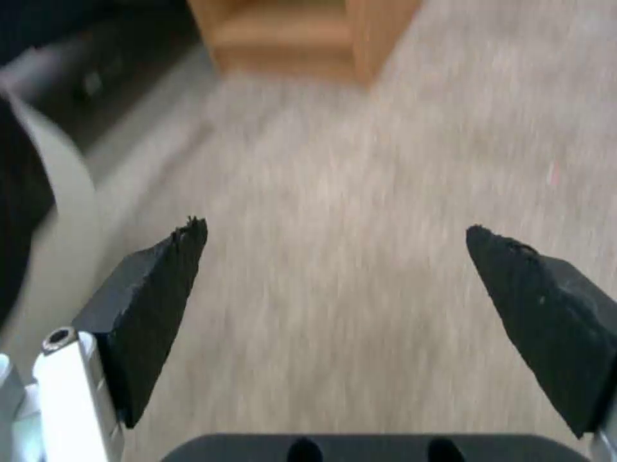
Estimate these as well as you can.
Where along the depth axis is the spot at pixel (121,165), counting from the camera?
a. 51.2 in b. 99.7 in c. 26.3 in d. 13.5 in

c.

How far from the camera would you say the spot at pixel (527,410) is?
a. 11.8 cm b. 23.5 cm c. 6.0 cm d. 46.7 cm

b.

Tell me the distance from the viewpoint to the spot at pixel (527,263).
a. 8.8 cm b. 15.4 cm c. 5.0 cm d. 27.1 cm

a.

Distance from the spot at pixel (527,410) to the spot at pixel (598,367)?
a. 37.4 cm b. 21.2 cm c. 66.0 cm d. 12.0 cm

b.

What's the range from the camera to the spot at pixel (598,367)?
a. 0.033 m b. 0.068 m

b.

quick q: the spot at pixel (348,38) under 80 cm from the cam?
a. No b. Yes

b.

